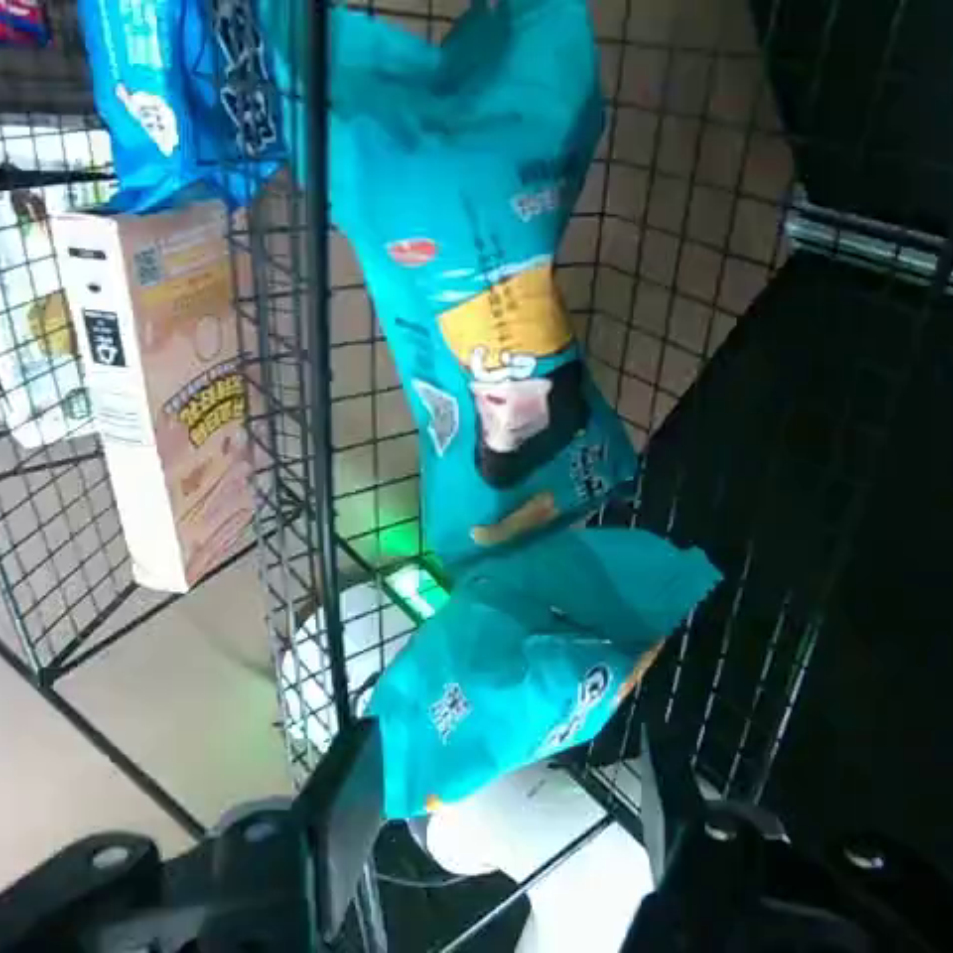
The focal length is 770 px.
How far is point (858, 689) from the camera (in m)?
0.667
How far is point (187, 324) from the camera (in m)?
0.299
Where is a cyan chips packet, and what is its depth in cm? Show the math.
Position in the image: (527, 658)
Edges: (443, 604), (601, 728)
Apparent span = sqrt((601 - 443)^2 + (728 - 604)^2) = 201 px
True span: about 4.6 cm
Distance from the camera = focal length * true span / apparent span = 770 * 4.6 / 201 = 17.6 cm
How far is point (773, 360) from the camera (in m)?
0.852
